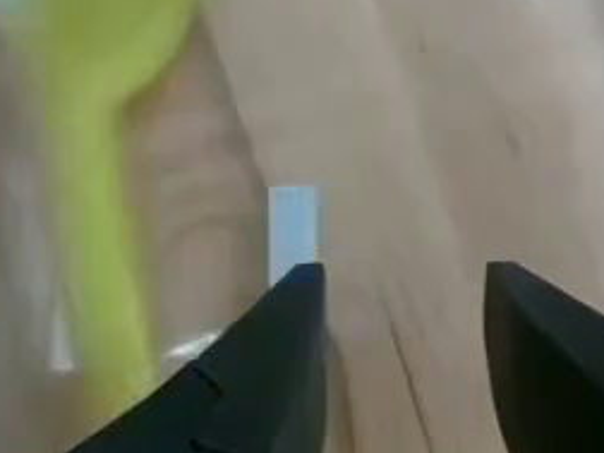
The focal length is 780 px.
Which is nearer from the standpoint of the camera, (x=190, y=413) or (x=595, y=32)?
(x=190, y=413)

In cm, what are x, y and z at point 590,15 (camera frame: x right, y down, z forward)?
(6.0, -4.4, 15.6)

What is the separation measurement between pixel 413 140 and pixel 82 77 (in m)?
0.062

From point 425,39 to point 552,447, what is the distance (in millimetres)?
91

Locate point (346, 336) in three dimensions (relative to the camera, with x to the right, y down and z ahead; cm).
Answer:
(0.8, 1.9, 14.0)

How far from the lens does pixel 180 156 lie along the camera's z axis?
143mm

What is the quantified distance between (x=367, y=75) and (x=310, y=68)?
0.037 feet

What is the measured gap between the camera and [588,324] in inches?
3.33

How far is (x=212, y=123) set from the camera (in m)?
0.145

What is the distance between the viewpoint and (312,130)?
14.6cm

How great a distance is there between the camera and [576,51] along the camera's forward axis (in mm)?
154

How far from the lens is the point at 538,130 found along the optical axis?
150 millimetres

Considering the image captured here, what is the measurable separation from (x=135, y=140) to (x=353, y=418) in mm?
63

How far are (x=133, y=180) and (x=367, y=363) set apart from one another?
5.3cm

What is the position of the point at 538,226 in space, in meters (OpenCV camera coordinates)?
(0.045, 0.000, 0.146)

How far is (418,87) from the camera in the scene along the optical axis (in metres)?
0.149

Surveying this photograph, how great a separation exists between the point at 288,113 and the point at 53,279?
0.051 metres

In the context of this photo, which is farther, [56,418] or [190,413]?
[56,418]

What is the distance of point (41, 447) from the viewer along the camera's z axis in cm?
13.5

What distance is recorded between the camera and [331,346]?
0.140m

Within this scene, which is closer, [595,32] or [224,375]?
[224,375]
